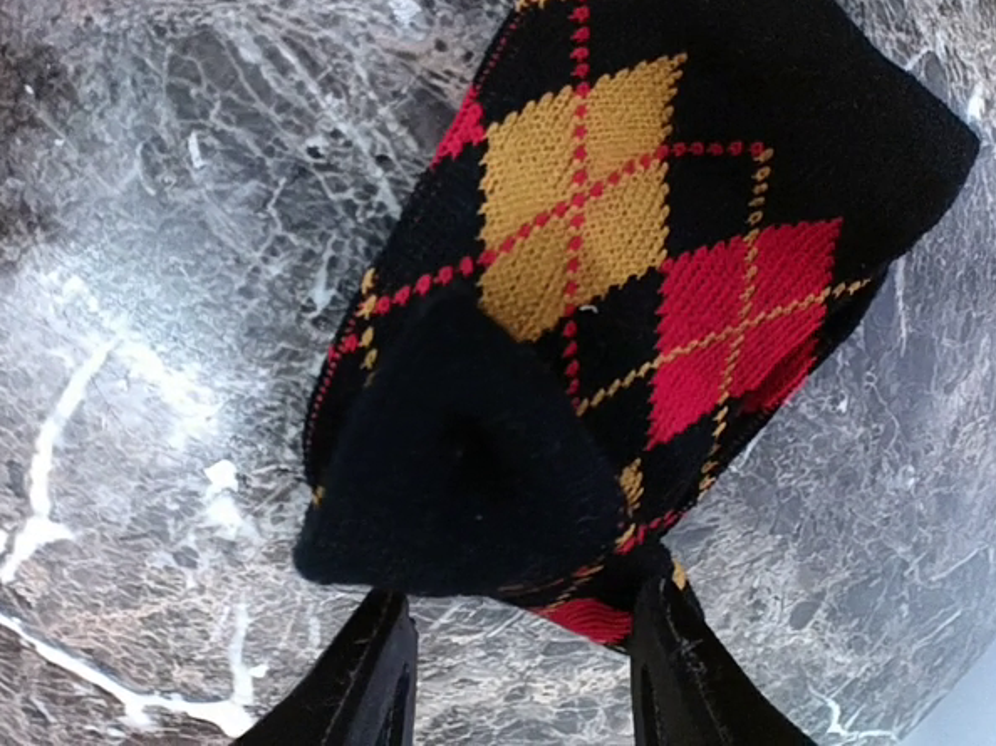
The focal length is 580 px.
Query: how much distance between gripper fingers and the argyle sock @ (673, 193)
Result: 3.2 inches
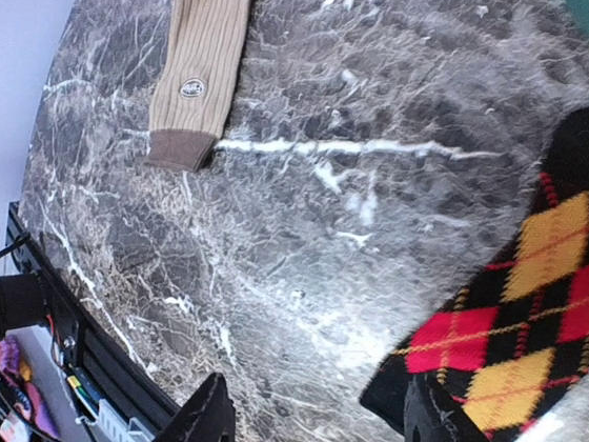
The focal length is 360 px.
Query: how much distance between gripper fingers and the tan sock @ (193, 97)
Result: 8.4 inches
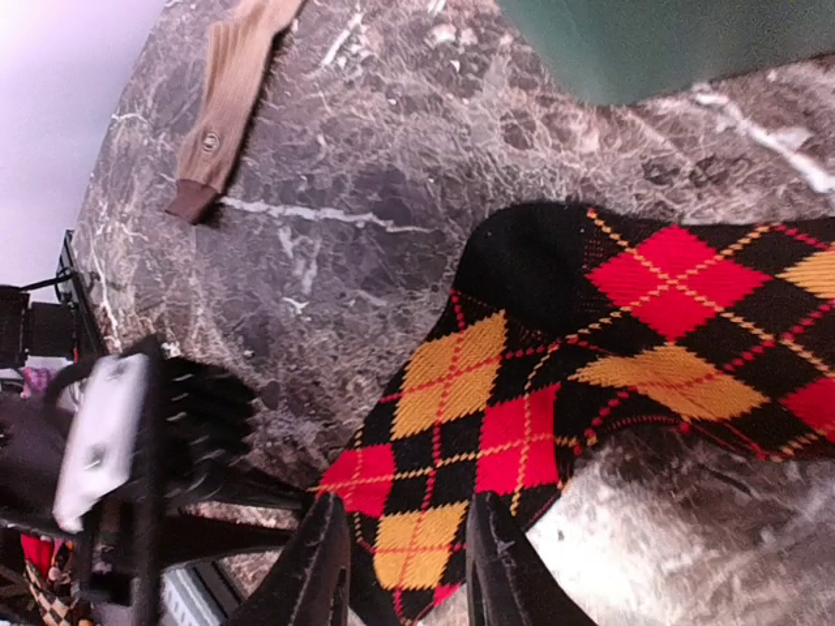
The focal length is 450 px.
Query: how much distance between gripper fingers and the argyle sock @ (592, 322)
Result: 3.4 inches
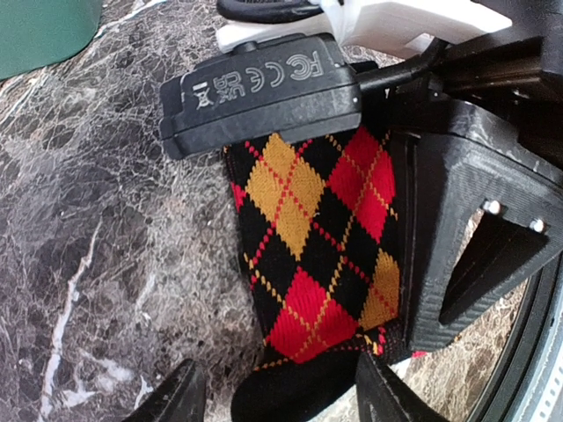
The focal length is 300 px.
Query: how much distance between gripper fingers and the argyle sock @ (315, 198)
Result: 3.0 inches
